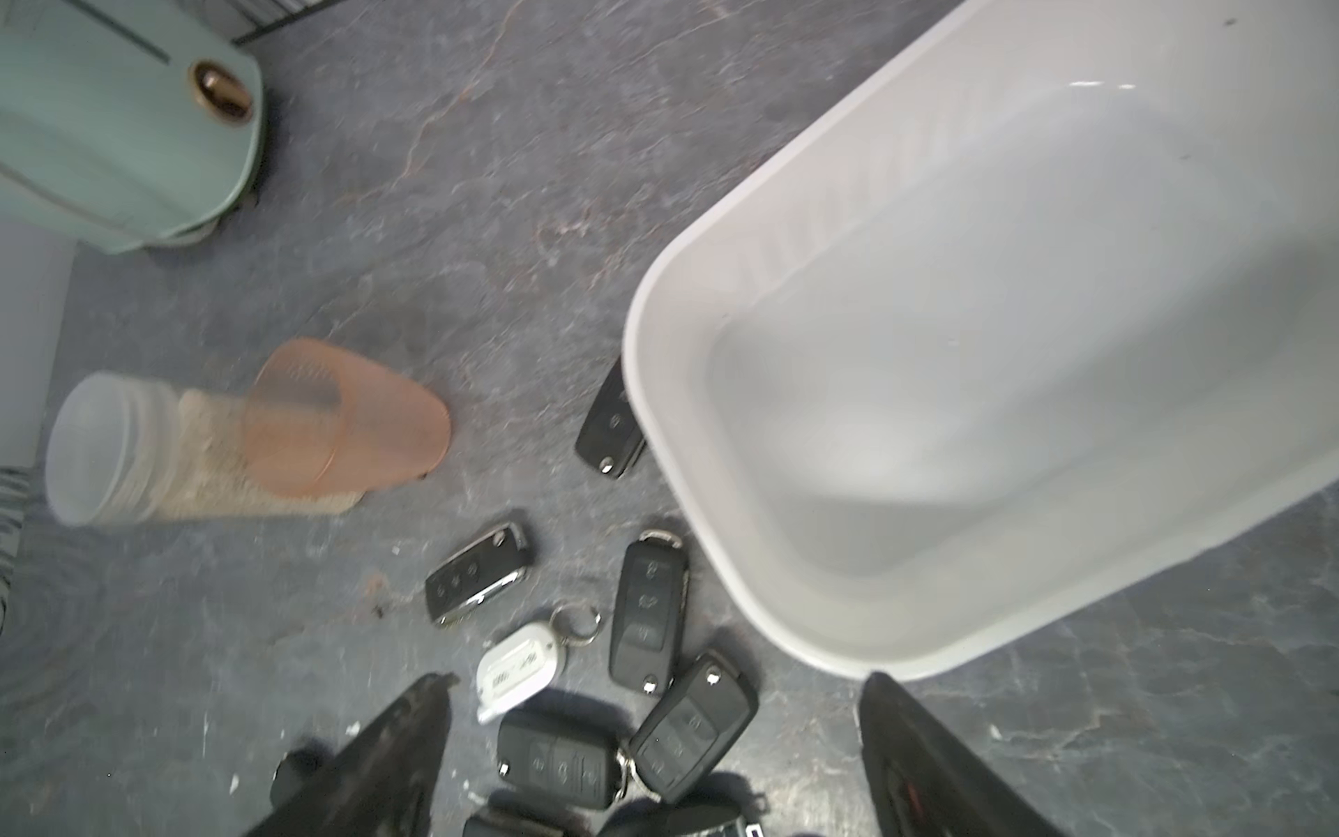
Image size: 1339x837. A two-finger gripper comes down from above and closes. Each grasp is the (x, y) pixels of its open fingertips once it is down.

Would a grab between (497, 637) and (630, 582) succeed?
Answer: No

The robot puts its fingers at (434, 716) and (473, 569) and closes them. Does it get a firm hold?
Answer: No

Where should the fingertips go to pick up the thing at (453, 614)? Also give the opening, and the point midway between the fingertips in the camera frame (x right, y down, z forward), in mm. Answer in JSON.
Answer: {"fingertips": [[470, 528], [504, 620]], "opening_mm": 53, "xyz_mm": [-97, 83, 267]}

